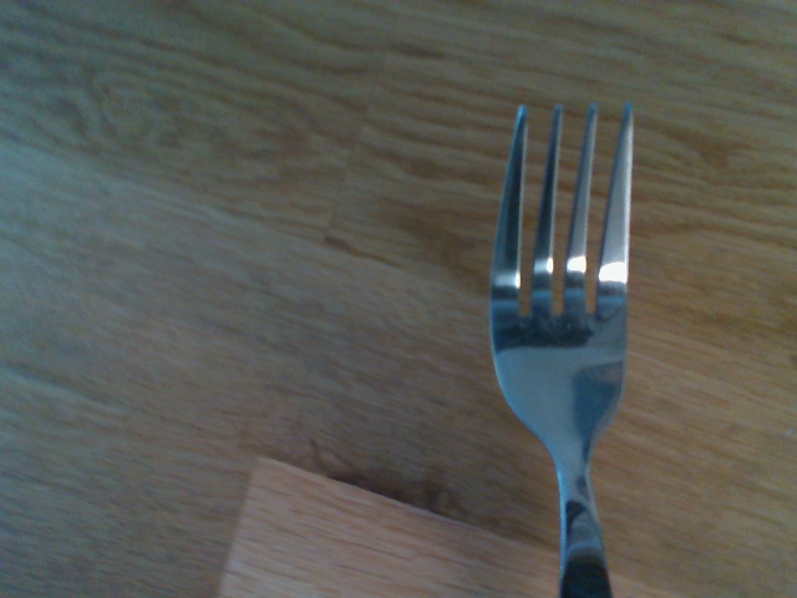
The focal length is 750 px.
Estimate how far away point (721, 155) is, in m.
0.165
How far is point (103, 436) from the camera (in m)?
0.173
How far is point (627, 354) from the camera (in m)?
0.163
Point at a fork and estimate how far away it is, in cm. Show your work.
Pixel: (561, 361)
Edge pixels: (492, 347), (625, 351)
Size in the image = √((625 − 492)² + (351 − 347)²) = 133 px
Actual size ≈ 2.8 cm
Distance = focal length × actual size ÷ size in the image = 750 × 2.8 ÷ 133 = 15.8 cm
